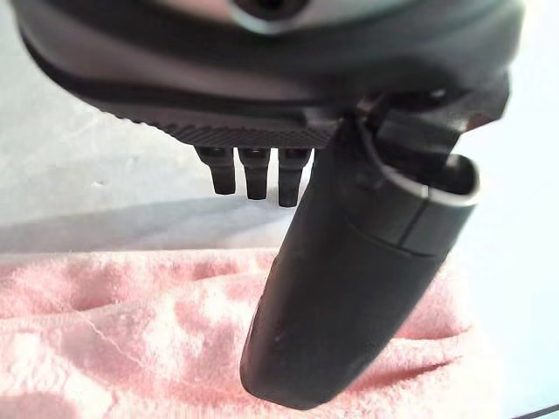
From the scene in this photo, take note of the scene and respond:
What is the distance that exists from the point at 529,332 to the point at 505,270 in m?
0.075

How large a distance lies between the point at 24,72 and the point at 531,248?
520 millimetres

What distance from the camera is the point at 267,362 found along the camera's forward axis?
0.087 meters

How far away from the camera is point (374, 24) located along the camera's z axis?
0.042 metres

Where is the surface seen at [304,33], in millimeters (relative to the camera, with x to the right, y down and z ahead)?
(4, -31, 43)

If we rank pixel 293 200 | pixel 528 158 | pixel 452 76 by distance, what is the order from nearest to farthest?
pixel 452 76, pixel 293 200, pixel 528 158

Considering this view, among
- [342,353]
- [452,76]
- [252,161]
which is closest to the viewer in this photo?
[452,76]

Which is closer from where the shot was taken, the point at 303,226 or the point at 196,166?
the point at 303,226

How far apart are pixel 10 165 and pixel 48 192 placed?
0.037 metres

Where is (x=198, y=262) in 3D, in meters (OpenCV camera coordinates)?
(-0.056, 0.028, 0.175)

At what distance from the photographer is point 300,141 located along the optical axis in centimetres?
8.2

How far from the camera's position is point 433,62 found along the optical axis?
47mm

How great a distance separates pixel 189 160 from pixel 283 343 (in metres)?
0.195

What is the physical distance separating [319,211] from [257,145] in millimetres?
35

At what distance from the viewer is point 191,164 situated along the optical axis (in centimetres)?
23.1

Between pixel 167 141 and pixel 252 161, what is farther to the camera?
pixel 167 141

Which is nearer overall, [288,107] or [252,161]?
[288,107]

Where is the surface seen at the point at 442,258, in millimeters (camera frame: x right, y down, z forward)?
(36, 9, 59)

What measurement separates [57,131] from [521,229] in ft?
1.521

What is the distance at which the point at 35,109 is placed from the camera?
0.212m

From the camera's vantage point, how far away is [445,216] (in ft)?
0.172

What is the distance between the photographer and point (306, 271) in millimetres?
68

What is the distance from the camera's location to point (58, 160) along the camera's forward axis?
0.213 metres
